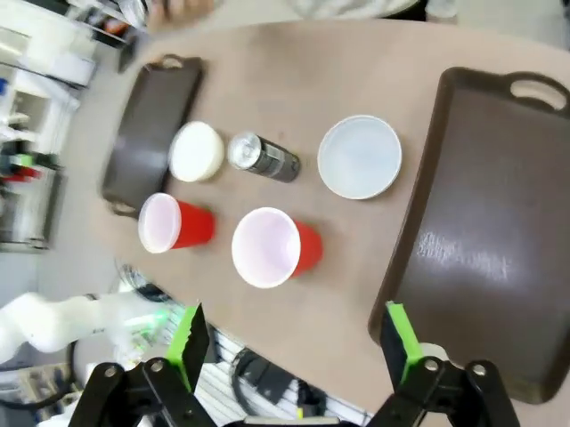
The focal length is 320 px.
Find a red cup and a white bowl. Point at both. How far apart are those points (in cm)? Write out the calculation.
Red cup: pixel (171, 222), depth ≈ 50.9 cm
White bowl: pixel (359, 159), depth ≈ 45.0 cm
Gap in the image plane ≈ 30.8 cm
Depth gap = 50.9 - 45.0 = 5.9 cm
Distance = √(gap in the image plane² + depth gap²) = √(30.8² + 5.9²) = 31.4 cm
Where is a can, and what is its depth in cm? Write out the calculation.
Position in the image: (252, 153)
Edge pixels: (259, 175), (269, 141)
Apparent size = √((269 - 259)² + (175 - 141)²) = 35 px
Real size ≈ 4.8 cm
Depth = focal length × real size / apparent size = 320 × 4.8 / 35 = 43.9 cm
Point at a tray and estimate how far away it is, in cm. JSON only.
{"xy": [477, 273], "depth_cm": 35.7}
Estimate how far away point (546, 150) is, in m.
0.32
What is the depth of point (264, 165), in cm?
42.9
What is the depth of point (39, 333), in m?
0.54
